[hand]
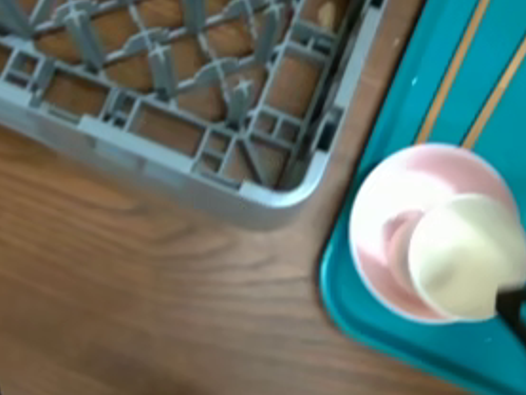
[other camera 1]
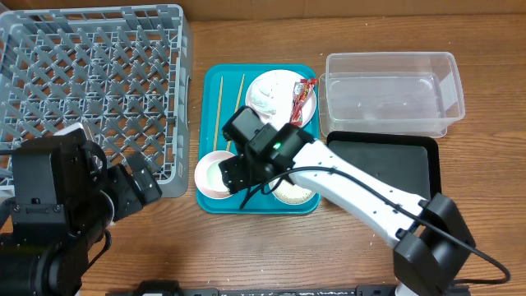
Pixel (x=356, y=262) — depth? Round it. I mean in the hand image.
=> 40 centimeters.
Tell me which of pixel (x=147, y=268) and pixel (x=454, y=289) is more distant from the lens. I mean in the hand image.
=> Pixel (x=147, y=268).
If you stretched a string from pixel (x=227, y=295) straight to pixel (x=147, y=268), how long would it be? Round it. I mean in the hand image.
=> 6 centimeters.
